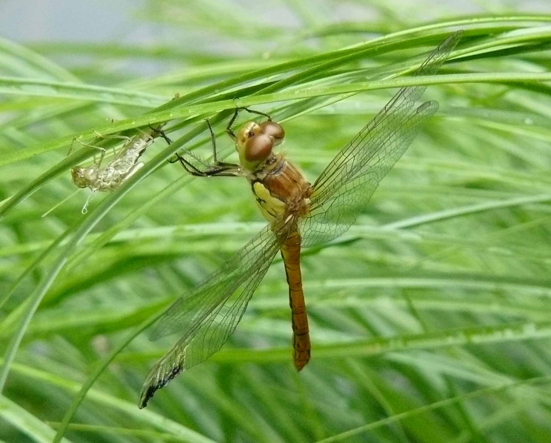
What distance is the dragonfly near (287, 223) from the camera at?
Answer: Approx. 0.112 metres
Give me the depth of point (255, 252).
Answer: Approx. 0.109 metres
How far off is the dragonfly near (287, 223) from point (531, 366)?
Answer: Approx. 0.053 metres
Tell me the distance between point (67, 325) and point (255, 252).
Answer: Approx. 0.035 metres
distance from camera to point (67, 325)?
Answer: Approx. 0.130 metres
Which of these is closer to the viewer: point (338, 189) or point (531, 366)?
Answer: Point (338, 189)
